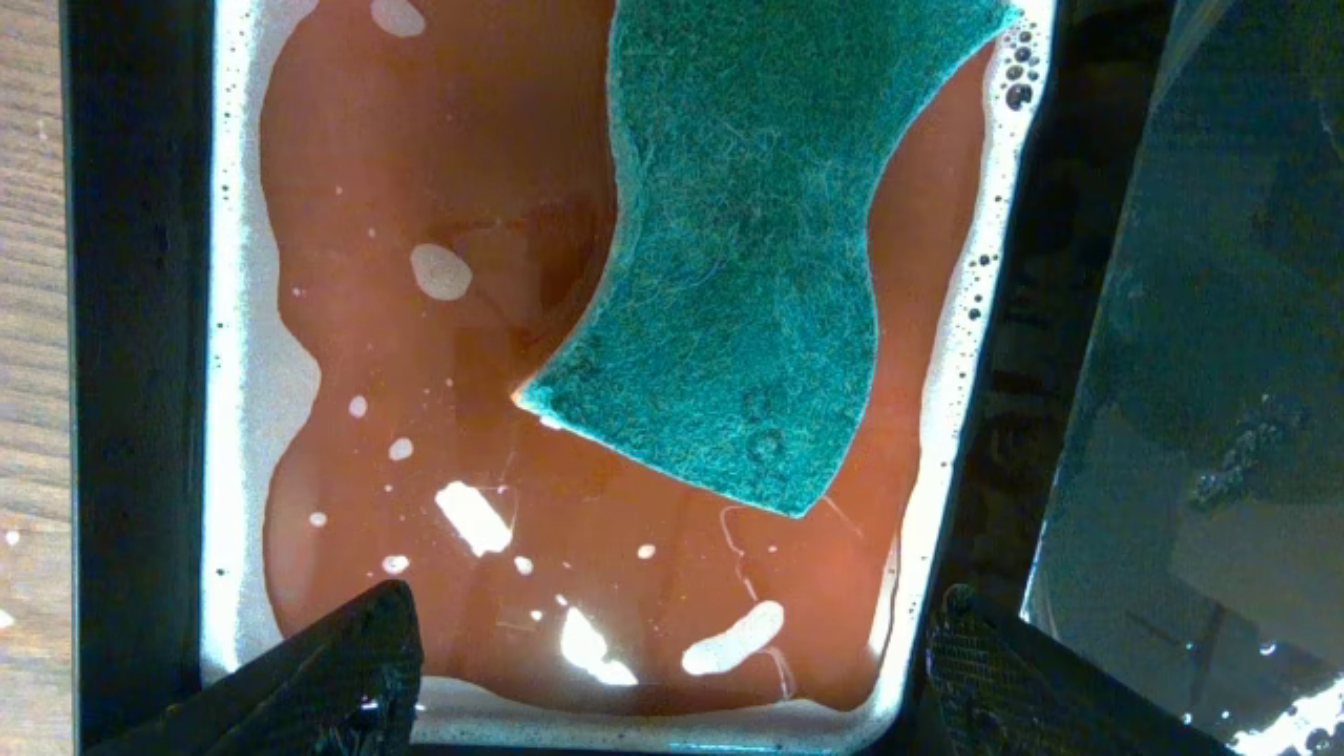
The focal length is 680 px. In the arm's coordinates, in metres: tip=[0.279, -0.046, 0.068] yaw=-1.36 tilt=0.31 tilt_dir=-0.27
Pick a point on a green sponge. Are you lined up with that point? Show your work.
Green sponge: pixel (788, 232)
Where the gripper would land: (630, 468)
Gap right in the image ≈ 0.028 m
Gap up in the image ≈ 0.054 m
Image right, in the arm's axes = (cos(yaw), sin(yaw)) = (cos(-1.36), sin(-1.36)) = (0.209, -0.978)
Image up, in the arm's axes = (-sin(yaw), cos(yaw)) = (0.978, 0.209)
Move = gap right × image right + gap up × image up = 0.028 × (0.209, -0.978) + 0.054 × (0.978, 0.209) = (0.059, -0.016) m
New position = tip + move = (0.279, -0.046) + (0.059, -0.016) = (0.338, -0.062) m
Length of the move = √(0.059² + (-0.016)²) = 0.061 m
Lined up (within 0.02 m)? 0.061 ≥ 0.02, so no
